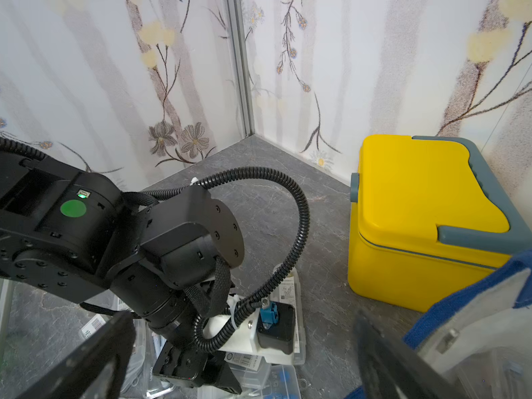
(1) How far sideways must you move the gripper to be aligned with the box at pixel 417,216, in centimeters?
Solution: Roughly 21.3 centimeters right.
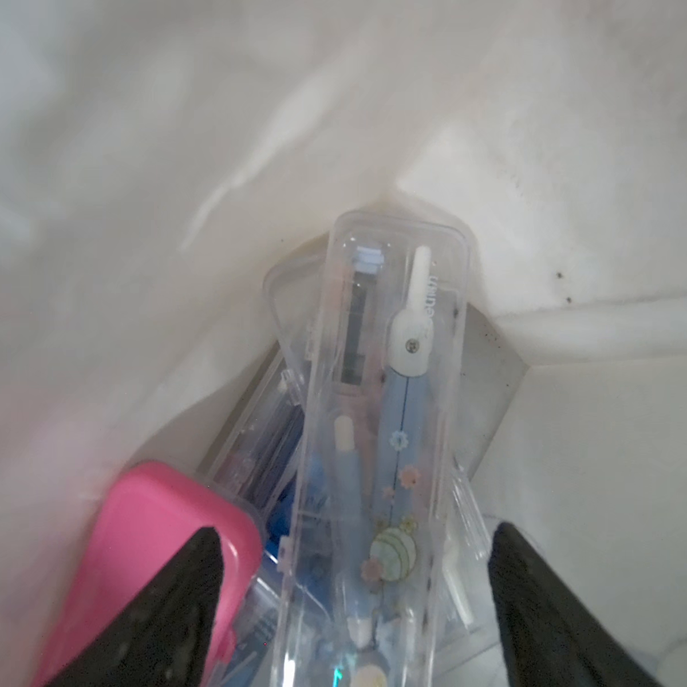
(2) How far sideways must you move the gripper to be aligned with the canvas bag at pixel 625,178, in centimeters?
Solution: Roughly 4.7 centimeters right.
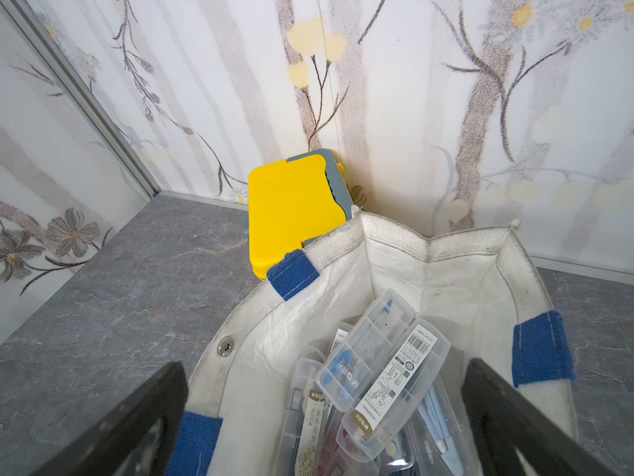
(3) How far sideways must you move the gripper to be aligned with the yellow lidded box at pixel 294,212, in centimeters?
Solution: Roughly 3.9 centimeters left.
